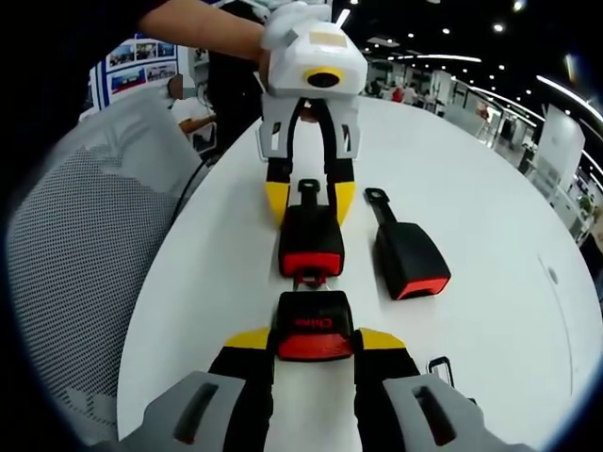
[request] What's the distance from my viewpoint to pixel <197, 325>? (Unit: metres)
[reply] approx. 0.130 metres
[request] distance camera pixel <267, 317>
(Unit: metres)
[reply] approx. 0.141 metres
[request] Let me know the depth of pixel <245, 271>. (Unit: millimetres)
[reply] approx. 169 millimetres
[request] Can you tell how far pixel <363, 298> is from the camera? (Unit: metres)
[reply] approx. 0.153 metres
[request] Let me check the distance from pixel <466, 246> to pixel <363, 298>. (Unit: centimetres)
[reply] approx. 16.3 centimetres
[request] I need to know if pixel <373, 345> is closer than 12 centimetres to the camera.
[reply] yep
